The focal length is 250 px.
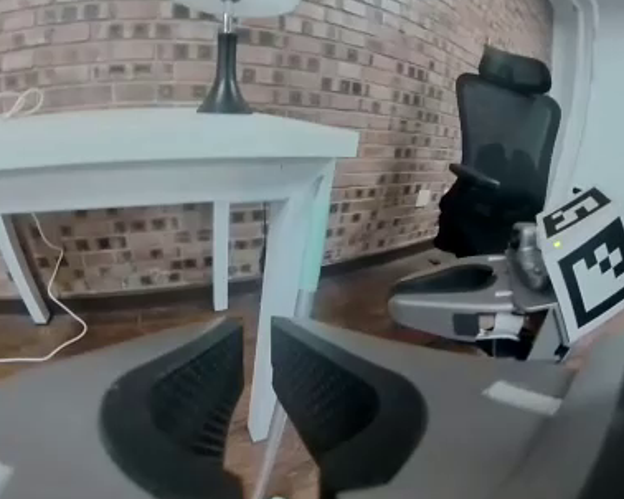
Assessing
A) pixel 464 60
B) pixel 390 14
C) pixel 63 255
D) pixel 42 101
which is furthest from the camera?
pixel 464 60

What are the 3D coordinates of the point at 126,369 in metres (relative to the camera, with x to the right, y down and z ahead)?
(-0.053, 0.040, 0.061)

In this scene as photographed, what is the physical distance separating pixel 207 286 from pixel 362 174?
809 mm

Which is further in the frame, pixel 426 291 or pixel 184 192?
pixel 426 291

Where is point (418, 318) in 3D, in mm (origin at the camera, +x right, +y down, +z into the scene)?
(87, 57, 206)

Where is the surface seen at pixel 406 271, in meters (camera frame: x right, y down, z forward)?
(0.541, 0.135, 1.449)

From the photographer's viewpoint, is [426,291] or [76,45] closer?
[426,291]

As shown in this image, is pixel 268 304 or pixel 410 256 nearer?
pixel 268 304

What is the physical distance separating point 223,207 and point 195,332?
27.26 inches

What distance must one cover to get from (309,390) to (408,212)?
1409 mm

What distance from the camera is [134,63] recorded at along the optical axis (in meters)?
0.44

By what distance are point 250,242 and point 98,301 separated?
65.4 cm

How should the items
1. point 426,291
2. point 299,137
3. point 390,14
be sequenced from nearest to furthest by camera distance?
point 299,137 < point 426,291 < point 390,14

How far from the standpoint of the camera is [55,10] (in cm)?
23.0

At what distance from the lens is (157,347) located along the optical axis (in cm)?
7.6

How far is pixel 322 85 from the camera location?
0.76 metres

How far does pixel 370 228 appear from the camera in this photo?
4.172ft

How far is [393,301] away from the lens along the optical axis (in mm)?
219

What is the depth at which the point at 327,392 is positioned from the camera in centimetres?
8.3

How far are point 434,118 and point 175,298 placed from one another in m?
1.47

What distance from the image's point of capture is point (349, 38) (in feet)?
2.33

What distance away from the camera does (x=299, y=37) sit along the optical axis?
0.63m

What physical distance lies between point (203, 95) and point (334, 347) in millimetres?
769
